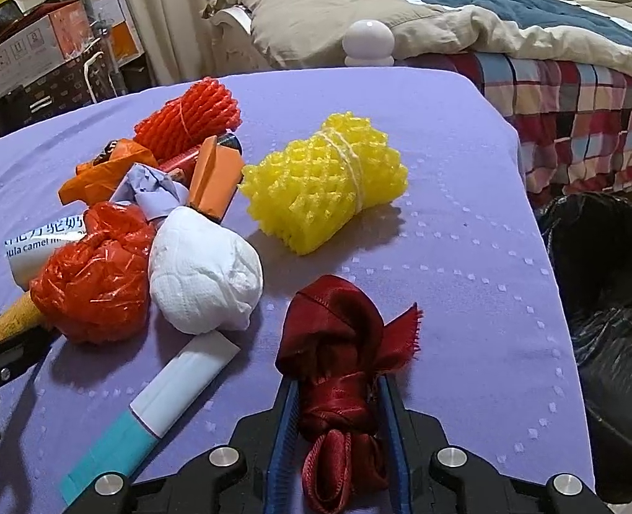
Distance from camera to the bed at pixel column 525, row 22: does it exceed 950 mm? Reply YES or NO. NO
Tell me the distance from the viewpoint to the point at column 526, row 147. 599 mm
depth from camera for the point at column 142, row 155 222 mm
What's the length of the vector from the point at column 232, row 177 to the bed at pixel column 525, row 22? 604 mm
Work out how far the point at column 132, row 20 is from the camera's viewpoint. 1448 mm
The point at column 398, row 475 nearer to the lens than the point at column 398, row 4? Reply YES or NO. YES
